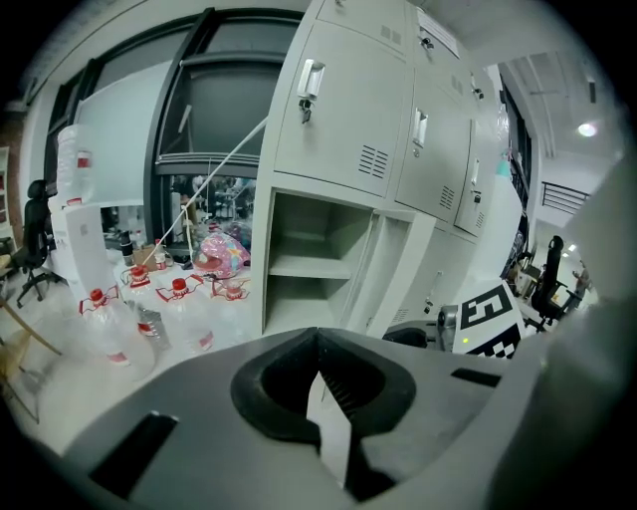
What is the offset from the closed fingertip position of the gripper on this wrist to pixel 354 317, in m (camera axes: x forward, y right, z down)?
(0.299, 0.100, 0.126)

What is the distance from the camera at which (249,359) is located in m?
0.062

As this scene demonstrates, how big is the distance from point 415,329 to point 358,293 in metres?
0.221

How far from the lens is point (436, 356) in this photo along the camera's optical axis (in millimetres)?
57

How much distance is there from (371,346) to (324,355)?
35 mm

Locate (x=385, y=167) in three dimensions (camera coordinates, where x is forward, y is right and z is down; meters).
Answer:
(0.303, 0.159, -0.203)

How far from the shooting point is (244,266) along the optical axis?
102.4cm

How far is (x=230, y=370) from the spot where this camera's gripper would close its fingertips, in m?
0.074

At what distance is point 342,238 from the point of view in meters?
0.564

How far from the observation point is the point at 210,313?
22.02 inches

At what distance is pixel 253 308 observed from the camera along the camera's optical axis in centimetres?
37.5

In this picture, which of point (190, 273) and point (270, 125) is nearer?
point (270, 125)

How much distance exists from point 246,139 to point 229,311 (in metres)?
0.752

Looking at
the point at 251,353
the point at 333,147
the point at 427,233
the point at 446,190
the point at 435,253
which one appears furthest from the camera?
the point at 435,253

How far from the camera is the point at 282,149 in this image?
0.828ft

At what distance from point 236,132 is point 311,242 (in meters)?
0.932

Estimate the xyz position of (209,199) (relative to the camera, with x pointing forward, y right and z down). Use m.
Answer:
(1.000, -0.849, -0.437)

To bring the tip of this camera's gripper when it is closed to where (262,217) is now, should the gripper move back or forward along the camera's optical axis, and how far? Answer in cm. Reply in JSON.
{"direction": "forward", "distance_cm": 18.5}

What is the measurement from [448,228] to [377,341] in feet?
1.784

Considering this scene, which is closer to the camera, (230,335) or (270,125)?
(270,125)

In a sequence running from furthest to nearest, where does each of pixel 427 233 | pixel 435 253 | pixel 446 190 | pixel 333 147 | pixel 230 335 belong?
pixel 230 335
pixel 435 253
pixel 446 190
pixel 333 147
pixel 427 233

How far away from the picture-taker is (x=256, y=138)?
767mm

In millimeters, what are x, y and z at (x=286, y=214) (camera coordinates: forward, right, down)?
(688, -147, -191)

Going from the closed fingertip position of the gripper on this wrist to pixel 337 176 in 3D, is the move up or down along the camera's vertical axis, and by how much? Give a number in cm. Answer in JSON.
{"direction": "up", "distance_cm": 21.8}

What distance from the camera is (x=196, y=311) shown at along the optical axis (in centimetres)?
54.1

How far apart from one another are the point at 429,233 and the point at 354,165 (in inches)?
8.00
